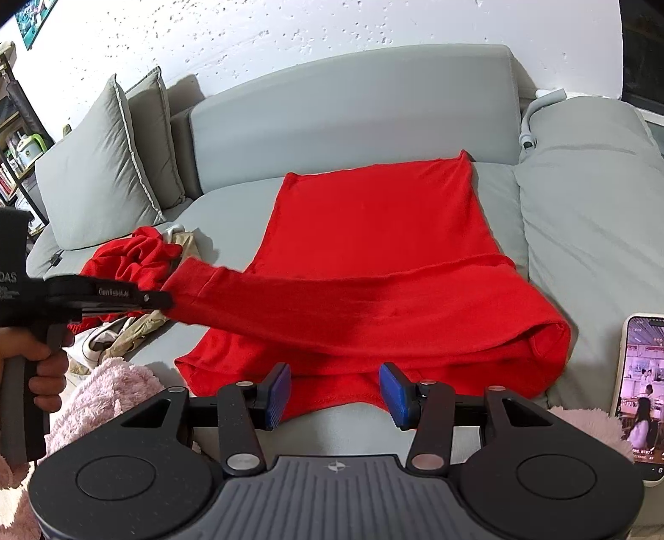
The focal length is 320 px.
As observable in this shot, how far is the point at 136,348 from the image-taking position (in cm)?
41.6

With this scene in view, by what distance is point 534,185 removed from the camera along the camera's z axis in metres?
0.450

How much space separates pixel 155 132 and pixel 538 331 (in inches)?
40.99

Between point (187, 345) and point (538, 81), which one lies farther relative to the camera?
point (538, 81)

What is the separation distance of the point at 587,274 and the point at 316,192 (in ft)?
1.680

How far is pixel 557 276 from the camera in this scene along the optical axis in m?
0.324

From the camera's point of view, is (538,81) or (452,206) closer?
(452,206)

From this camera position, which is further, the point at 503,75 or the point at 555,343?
the point at 503,75

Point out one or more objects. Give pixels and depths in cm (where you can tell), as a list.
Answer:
- lit smartphone (643, 399)
- flat red knit sweater (376, 225): 49.9 cm
- long red sleeve (317, 302): 35.2 cm

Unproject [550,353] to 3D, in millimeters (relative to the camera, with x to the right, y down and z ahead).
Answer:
(210, 76, 242)

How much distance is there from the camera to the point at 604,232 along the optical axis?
11.57 inches

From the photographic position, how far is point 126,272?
1.485ft

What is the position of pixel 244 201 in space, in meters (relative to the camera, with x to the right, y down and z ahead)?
(-0.212, -0.168, 0.736)

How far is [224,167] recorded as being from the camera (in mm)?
863

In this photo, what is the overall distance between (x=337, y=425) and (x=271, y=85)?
0.782m

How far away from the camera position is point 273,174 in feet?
2.647

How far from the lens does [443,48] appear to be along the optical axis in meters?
0.536

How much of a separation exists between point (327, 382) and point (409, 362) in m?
0.082
